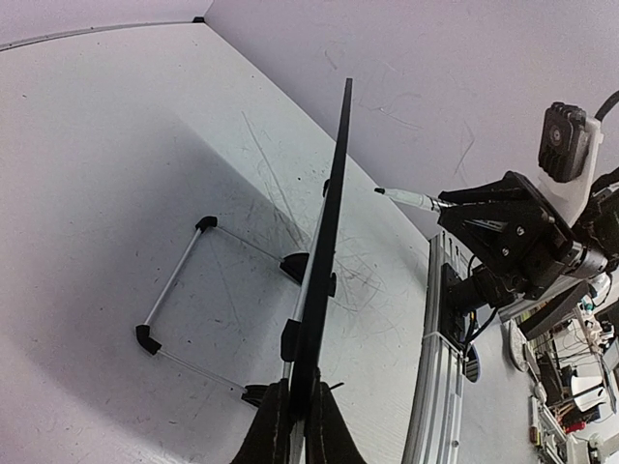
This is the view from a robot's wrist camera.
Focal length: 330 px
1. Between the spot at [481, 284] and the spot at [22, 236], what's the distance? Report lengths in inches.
24.7 inches
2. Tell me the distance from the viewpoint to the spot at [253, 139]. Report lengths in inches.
18.9 inches
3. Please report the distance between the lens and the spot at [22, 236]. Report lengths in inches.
7.9 inches
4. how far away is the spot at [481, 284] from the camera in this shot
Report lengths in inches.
20.0 inches
